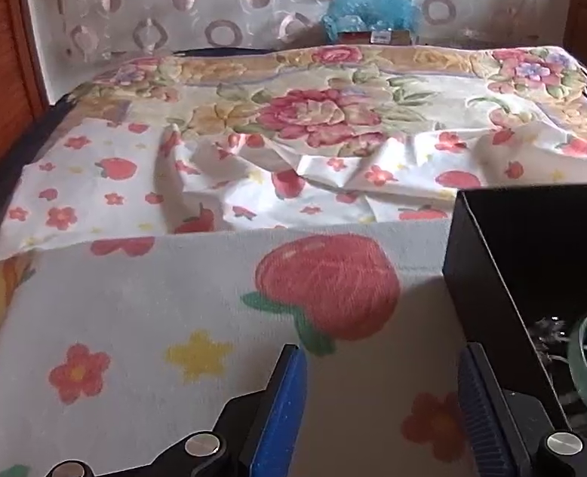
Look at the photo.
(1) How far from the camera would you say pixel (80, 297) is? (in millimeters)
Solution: 252 mm
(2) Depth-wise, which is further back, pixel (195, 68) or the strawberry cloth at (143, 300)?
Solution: Pixel (195, 68)
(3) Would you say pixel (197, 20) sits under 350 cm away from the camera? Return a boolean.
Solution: True
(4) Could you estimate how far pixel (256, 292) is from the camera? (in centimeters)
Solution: 25 cm
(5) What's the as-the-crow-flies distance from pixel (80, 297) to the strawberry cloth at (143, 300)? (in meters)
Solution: 0.04 m
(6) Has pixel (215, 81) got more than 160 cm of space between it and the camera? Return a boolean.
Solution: False
